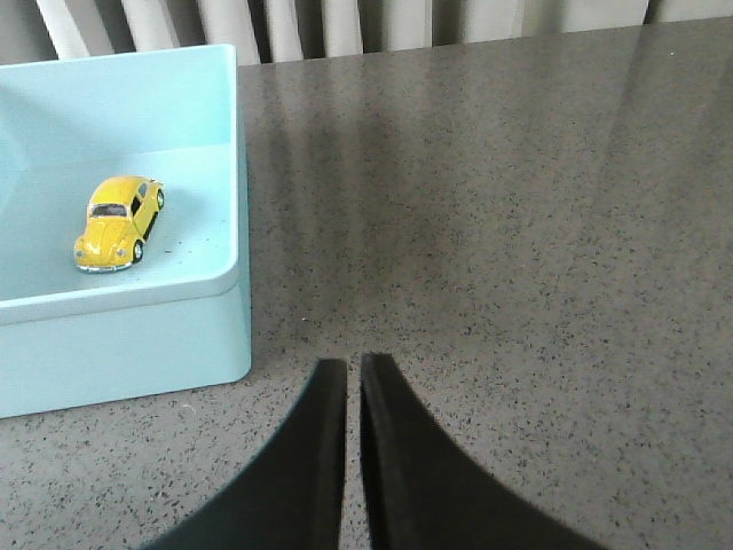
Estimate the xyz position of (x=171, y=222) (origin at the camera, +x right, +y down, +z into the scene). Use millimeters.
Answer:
(-171, -23, 493)

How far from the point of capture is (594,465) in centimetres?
31.4

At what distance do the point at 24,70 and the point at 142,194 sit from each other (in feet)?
0.58

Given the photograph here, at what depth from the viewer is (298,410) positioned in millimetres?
90

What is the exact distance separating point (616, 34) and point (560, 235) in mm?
427

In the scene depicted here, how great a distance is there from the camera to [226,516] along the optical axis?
64mm

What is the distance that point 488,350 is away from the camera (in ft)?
1.23

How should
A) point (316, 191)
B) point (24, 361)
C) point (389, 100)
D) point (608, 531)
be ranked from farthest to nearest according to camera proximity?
point (389, 100) > point (316, 191) > point (24, 361) > point (608, 531)

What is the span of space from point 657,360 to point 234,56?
1.387 feet

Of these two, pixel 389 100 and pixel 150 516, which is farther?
pixel 389 100

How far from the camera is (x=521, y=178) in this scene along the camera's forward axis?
0.52 metres

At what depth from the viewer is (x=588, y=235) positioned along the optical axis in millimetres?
454

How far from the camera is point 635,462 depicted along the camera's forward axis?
0.31 metres

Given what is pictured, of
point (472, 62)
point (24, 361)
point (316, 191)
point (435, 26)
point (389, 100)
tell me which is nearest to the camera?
point (24, 361)

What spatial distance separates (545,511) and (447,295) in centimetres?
16.0

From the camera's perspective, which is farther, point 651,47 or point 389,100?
point 651,47

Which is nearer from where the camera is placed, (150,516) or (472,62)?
(150,516)

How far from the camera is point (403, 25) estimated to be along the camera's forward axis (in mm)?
741

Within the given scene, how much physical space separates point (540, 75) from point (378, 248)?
35.4 centimetres

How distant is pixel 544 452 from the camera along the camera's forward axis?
12.63 inches

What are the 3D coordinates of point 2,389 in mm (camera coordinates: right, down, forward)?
(-212, 81, 329)

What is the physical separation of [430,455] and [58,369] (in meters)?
0.31

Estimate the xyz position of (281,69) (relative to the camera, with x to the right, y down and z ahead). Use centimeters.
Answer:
(-11.0, -23.0, 72.0)
